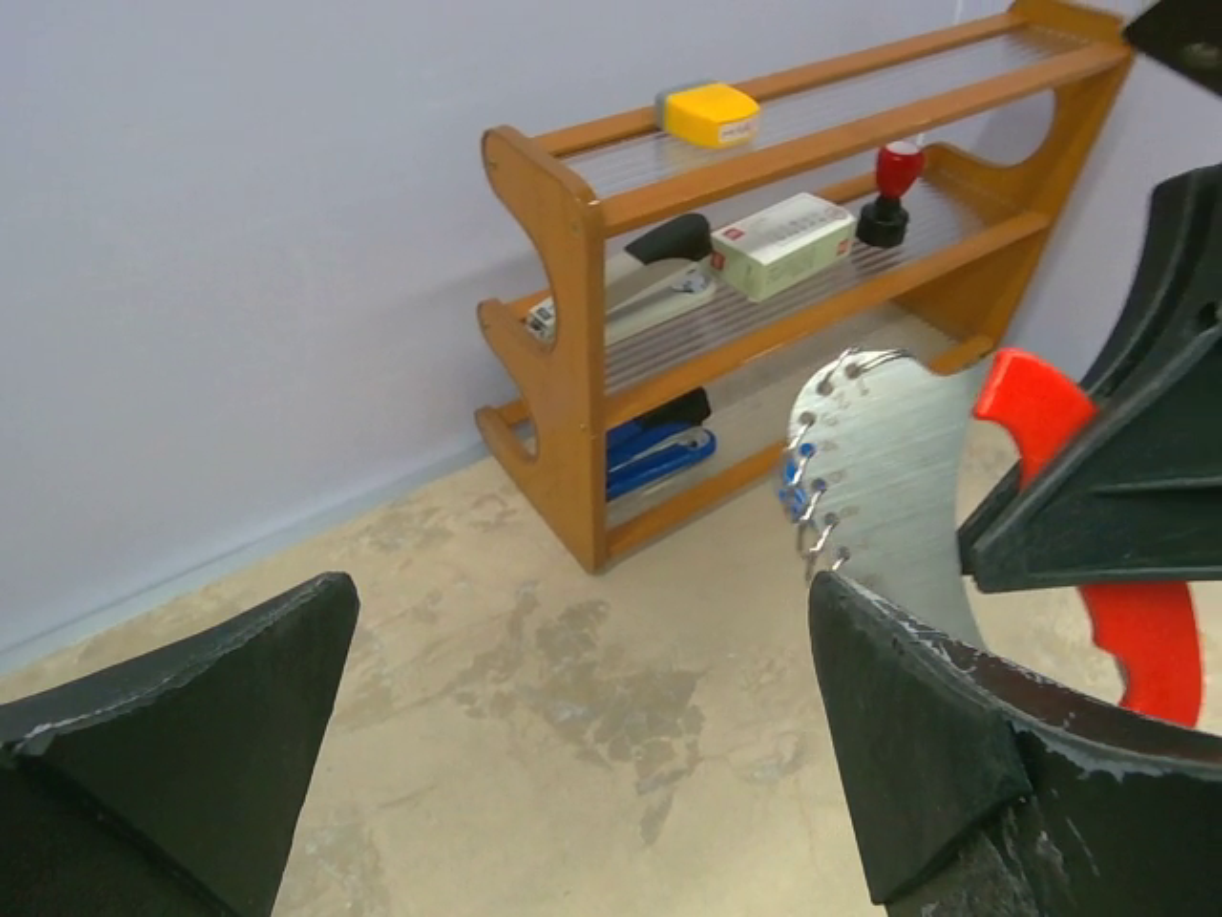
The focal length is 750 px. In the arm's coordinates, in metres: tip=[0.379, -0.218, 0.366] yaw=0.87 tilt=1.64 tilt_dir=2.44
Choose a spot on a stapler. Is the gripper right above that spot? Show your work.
Stapler: pixel (655, 277)
Going straight down, the gripper lands: below the image
Gap right in the image ≈ 0.035 m
Gap up in the image ≈ 0.372 m
Image right, in the arm's axes = (cos(yaw), sin(yaw)) = (cos(0.87), sin(0.87)) = (0.645, 0.764)
Image up, in the arm's axes = (-sin(yaw), cos(yaw)) = (-0.764, 0.645)
Move = gap right * image right + gap up * image up = 0.035 * (0.645, 0.764) + 0.372 * (-0.764, 0.645) = (-0.262, 0.267) m
Target = tip + move = (0.379, -0.218) + (-0.262, 0.267) = (0.117, 0.049) m
Distance to move = sqrt((-0.262)^2 + 0.267^2) = 0.374 m
Lined up (within 0.02 m)? 0.374 >= 0.02, so no
